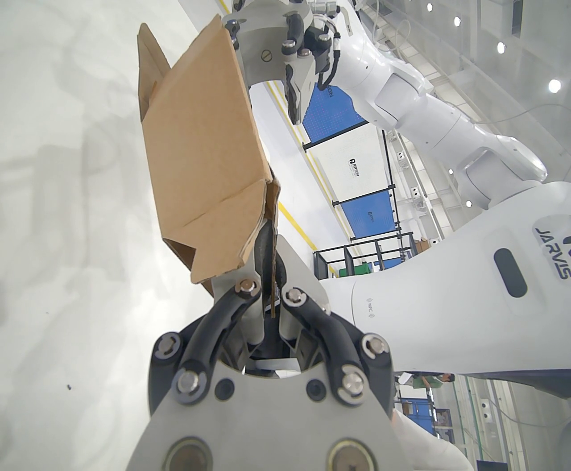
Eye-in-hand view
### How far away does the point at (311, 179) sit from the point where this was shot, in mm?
3350 mm

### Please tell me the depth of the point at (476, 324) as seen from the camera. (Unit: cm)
28.5 cm

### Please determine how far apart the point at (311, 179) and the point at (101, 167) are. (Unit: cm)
334.0 cm

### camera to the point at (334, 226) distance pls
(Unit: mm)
3952 mm

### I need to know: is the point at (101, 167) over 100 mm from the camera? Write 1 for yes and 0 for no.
1

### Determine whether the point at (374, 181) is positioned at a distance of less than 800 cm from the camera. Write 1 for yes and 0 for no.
1

